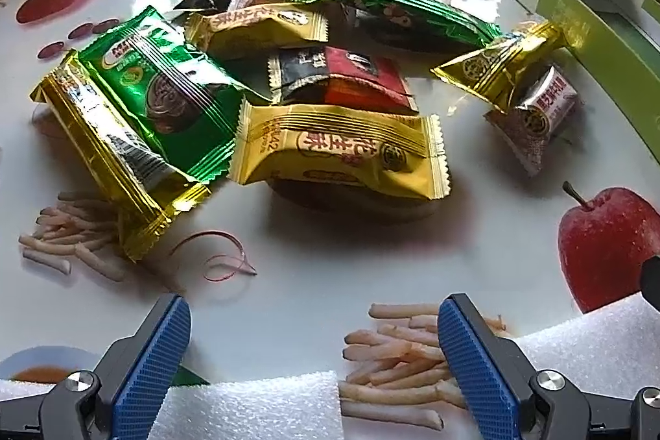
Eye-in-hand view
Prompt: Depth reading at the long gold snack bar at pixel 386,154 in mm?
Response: ~141 mm

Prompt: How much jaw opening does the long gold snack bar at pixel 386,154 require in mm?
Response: ~28 mm

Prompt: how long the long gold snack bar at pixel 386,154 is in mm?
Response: ~79 mm

